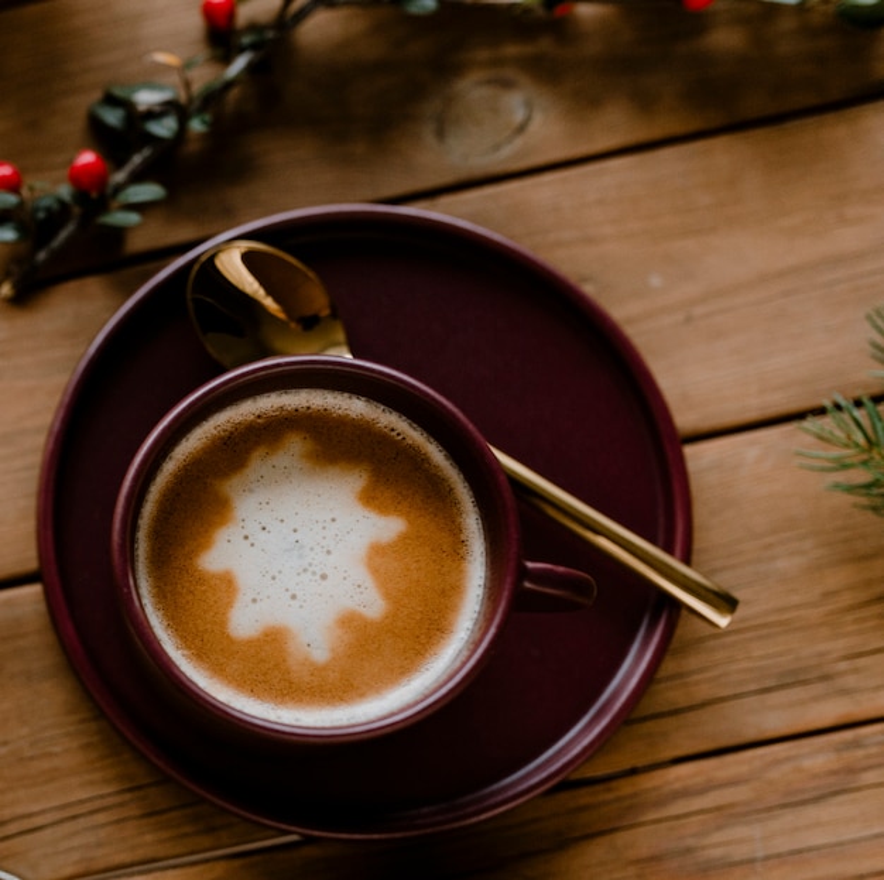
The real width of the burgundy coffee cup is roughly 87 mm.
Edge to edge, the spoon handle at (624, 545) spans 7 mm.
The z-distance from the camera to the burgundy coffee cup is 419 mm.
